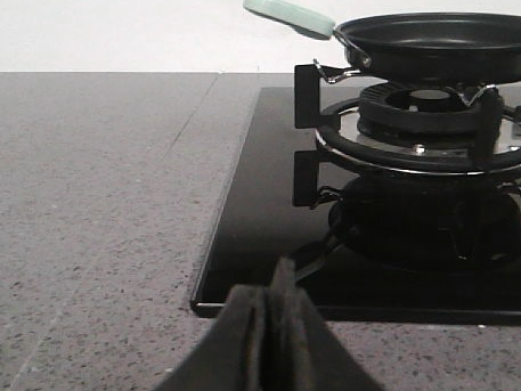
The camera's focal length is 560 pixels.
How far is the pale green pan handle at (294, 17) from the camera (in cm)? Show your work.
True size ≈ 6.2 cm
Edge pixels: (244, 0), (332, 30)
Apparent size = √((332 - 244)² + (30 - 0)²) = 93 px
Depth = focal length × true size / apparent size = 560 × 6.2 / 93 = 37.3 cm
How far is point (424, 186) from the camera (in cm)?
36.4
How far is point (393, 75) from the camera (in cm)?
36.1
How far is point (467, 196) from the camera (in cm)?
35.4
